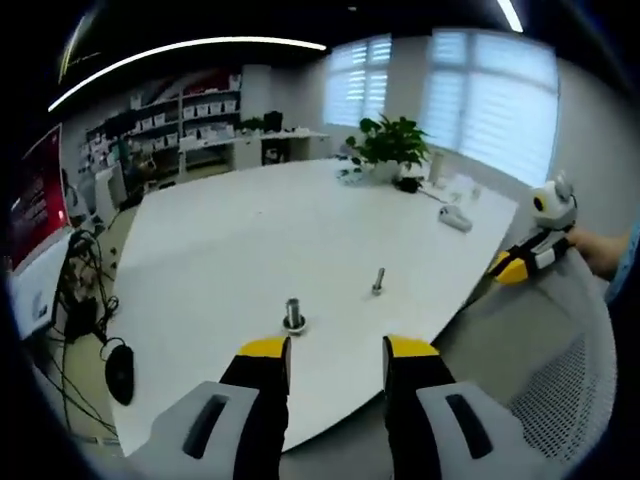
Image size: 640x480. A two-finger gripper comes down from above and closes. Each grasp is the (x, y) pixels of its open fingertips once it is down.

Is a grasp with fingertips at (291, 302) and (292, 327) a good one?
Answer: Yes

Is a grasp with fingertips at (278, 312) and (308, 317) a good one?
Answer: Yes

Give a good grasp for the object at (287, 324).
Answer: [[278, 308], [309, 320]]

